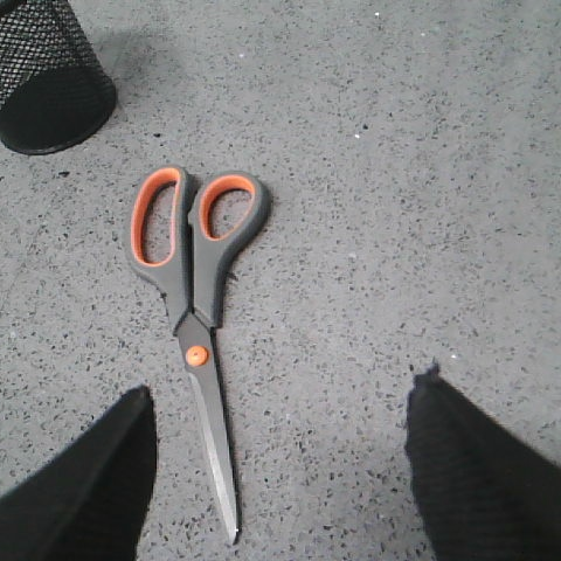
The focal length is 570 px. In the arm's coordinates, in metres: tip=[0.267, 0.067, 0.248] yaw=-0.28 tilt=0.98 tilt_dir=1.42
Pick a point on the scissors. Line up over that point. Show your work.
Scissors: at (193, 298)
Going straight down, the gripper lands at: (353, 539)
Offset right in the image ≈ -0.067 m
Offset up in the image ≈ 0.112 m
Image right, in the arm's axes = (cos(yaw), sin(yaw)) = (cos(-0.28), sin(-0.28)) = (0.961, -0.276)
Image up, in the arm's axes = (-sin(yaw), cos(yaw)) = (0.276, 0.961)
Move = offset right × image right + offset up × image up = -0.067 × (0.961, -0.276) + 0.112 × (0.276, 0.961) = (-0.033, 0.126) m
New position = tip + move = (0.267, 0.067) + (-0.033, 0.126) = (0.234, 0.193) m
Distance to move = √((-0.033)² + 0.126²) = 0.130 m
Lined up before moving (within 0.02 m)? 0.130 ≥ 0.02, so no
